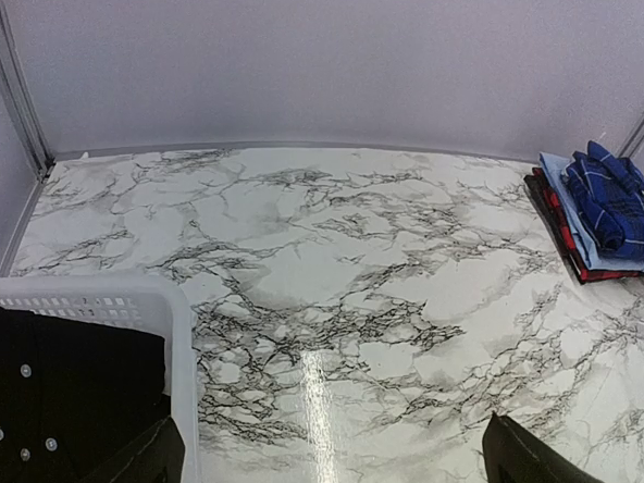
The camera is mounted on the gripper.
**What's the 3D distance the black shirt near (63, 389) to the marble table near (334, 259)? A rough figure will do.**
315 mm

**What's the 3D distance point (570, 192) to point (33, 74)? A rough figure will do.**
833 mm

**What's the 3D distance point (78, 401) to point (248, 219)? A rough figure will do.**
283 mm

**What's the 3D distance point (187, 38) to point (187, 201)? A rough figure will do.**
221 mm

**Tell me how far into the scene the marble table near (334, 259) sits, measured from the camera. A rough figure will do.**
422 mm

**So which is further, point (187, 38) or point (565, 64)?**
point (565, 64)

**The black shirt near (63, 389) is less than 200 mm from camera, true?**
no

